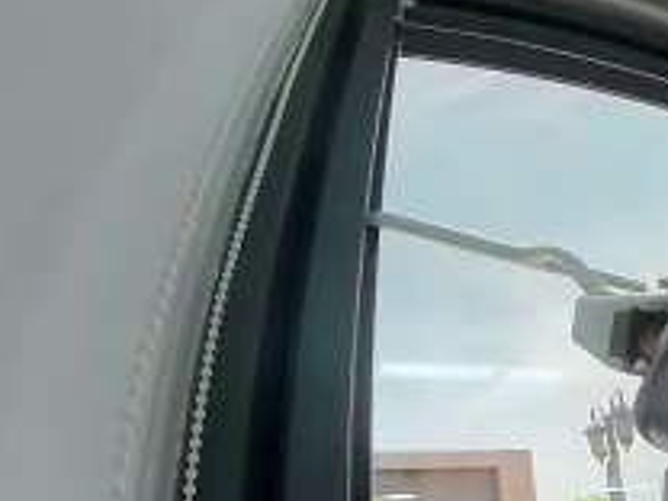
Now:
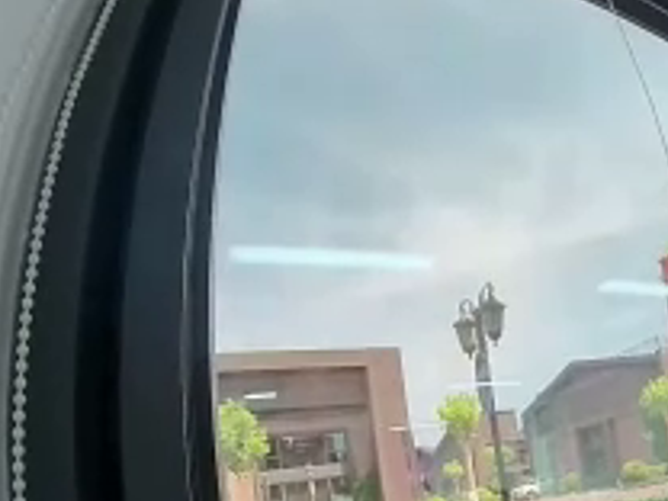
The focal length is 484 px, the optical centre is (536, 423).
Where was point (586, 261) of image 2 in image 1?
out of view
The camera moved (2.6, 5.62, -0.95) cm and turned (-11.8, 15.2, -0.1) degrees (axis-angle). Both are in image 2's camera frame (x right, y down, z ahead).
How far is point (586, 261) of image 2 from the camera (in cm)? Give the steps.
Match in image 1: out of view, so can't triangulate
Depth by eye ≈ 48.4 cm
